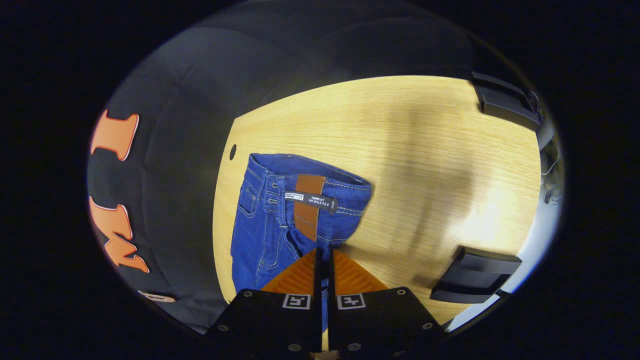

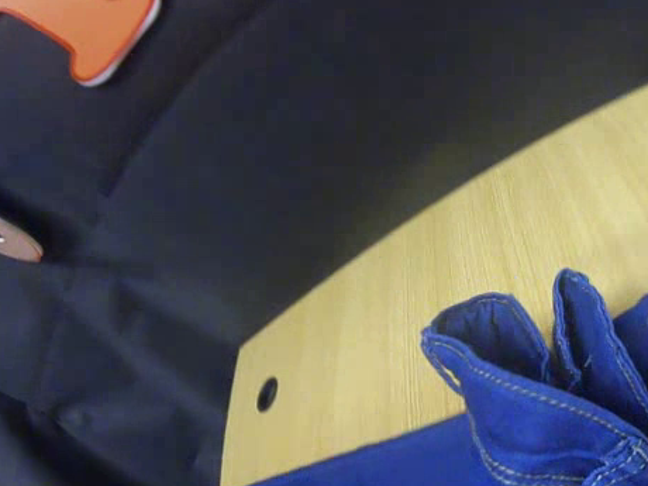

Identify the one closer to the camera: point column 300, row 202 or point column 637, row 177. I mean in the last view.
point column 637, row 177

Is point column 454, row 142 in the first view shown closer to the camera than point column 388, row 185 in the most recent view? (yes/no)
yes

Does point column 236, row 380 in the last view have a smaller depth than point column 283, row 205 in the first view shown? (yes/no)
no

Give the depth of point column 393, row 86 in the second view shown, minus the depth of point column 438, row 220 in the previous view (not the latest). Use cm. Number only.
26

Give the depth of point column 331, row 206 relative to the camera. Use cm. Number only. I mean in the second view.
47

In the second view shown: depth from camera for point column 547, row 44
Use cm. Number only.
31

